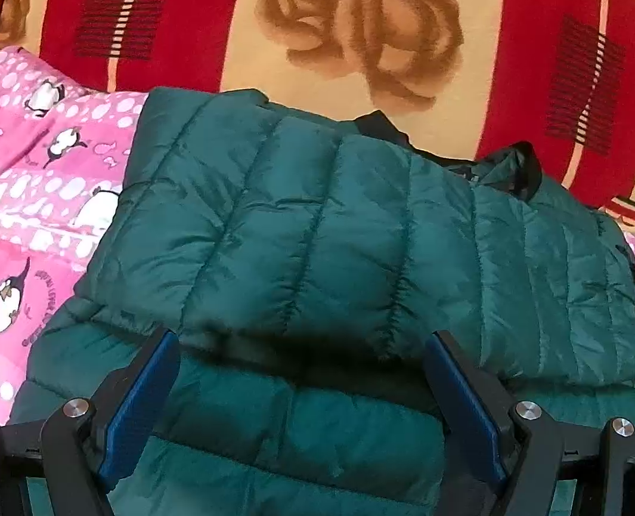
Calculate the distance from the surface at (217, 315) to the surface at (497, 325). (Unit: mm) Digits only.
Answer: 144
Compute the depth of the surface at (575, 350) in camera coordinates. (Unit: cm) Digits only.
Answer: 20.5
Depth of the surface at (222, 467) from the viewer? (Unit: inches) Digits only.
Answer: 5.2
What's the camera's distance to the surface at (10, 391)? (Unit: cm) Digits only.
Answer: 13.8
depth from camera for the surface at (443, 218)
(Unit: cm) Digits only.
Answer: 21.7
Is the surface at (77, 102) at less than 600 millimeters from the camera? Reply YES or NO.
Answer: YES
